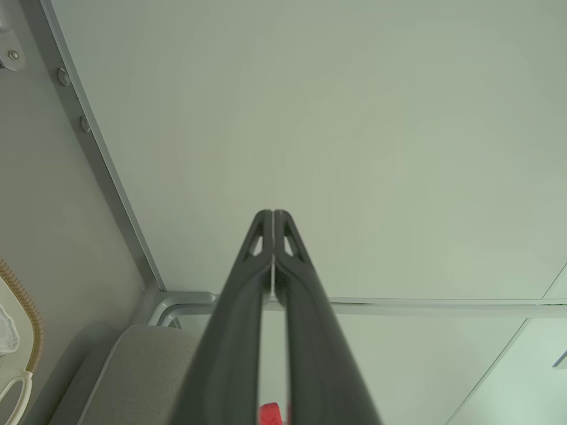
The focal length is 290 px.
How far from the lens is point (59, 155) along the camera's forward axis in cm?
57.9

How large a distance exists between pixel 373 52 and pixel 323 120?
0.476 ft

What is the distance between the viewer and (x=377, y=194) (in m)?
0.67

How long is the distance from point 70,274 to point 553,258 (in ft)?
3.81

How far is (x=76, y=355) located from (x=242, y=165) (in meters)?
0.58

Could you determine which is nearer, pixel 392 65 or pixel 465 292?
pixel 392 65

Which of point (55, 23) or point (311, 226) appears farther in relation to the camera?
point (311, 226)

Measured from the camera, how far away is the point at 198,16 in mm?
471

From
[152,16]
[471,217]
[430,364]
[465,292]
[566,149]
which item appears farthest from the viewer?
[430,364]

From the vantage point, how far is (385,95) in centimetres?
53.3

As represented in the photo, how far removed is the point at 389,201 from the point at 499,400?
1.09 meters

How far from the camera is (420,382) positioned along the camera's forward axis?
45.15 inches

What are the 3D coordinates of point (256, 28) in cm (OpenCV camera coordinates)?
(-4.6, -32.0, 48.0)

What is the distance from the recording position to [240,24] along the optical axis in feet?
1.57

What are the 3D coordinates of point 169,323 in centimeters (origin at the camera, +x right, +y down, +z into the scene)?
(-38.9, 38.3, 97.2)

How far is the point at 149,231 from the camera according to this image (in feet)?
2.51

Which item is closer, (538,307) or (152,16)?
(152,16)

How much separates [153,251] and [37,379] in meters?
0.38

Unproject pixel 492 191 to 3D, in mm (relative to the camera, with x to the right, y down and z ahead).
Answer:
(448, -46, 632)

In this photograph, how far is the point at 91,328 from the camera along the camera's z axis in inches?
26.54

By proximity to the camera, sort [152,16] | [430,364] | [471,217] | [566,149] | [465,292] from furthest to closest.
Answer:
1. [430,364]
2. [465,292]
3. [471,217]
4. [566,149]
5. [152,16]

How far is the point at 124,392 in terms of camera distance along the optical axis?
55.2cm

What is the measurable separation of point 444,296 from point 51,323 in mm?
993
